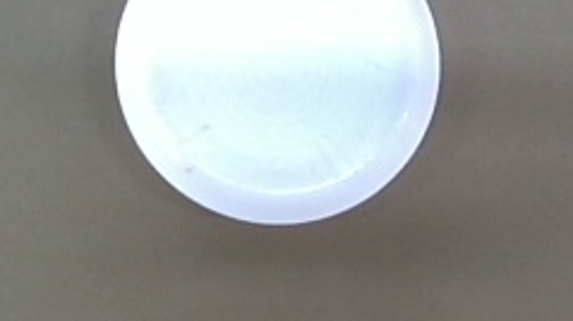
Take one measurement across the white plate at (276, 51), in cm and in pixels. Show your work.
Physical span ≈ 18.4 cm
Edges: (116, 64), (437, 64)
Apparent span = 437 − 116 = 321 px
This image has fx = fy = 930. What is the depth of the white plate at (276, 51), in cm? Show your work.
Depth = focal length × physical span ÷ apparent span = 930 × 18.4 ÷ 321 = 53.3 cm
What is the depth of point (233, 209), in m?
0.553
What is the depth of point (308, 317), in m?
0.584
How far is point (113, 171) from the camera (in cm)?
56.0
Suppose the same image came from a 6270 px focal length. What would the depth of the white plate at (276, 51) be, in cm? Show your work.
Depth = focal length × physical span ÷ apparent span = 6270 × 18.4 ÷ 321 = 359.4 cm
